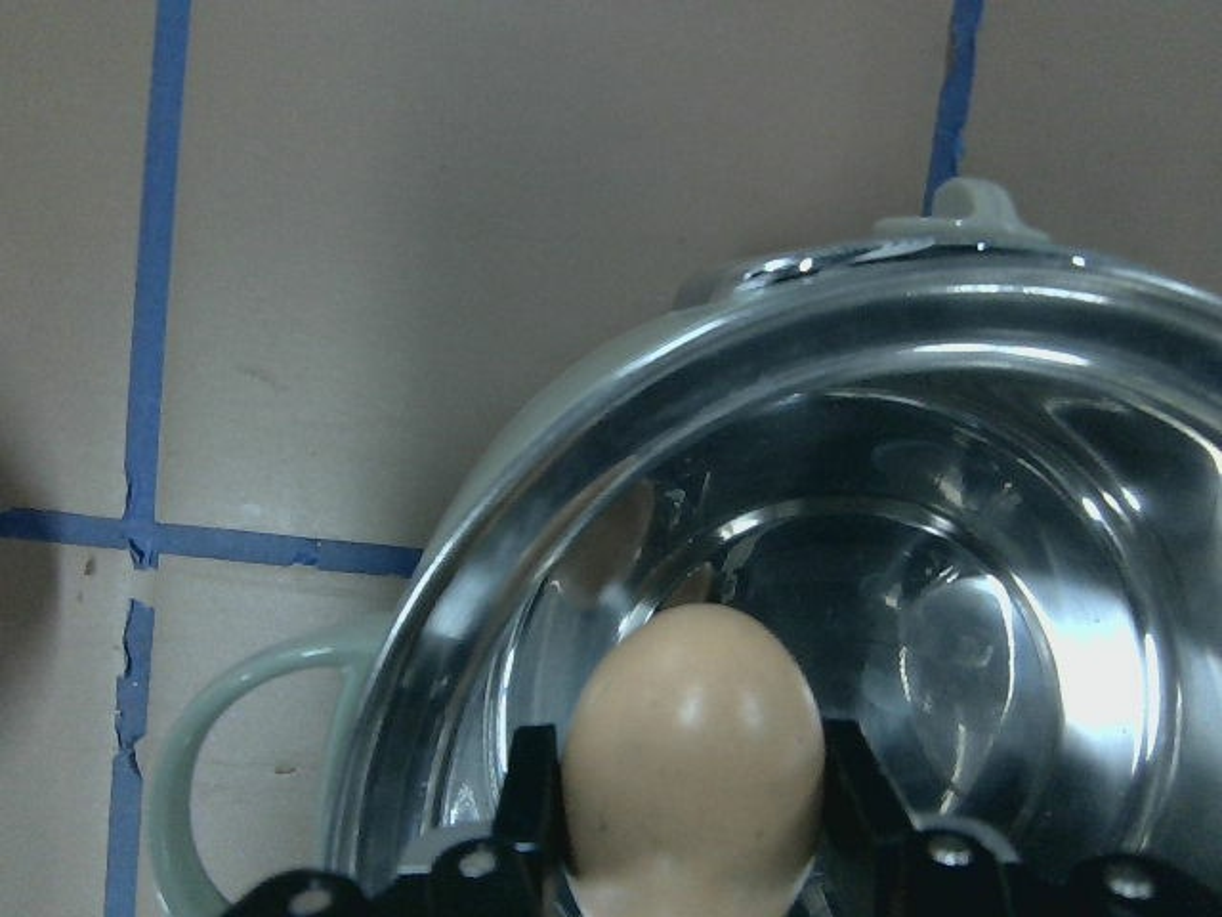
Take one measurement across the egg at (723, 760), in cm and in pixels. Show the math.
True size ≈ 4.2 cm
Edges: (562, 760), (821, 760)
Apparent size = 821 − 562 = 259 px
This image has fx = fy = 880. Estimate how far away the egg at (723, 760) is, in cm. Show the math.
Depth = focal length × true size ÷ apparent size = 880 × 4.2 ÷ 259 = 14.3 cm
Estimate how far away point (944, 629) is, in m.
0.254
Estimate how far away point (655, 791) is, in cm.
13.3
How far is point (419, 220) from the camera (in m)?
0.272
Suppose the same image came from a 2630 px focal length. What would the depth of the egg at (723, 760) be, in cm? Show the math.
Depth = focal length × true size ÷ apparent size = 2630 × 4.2 ÷ 259 = 42.6 cm
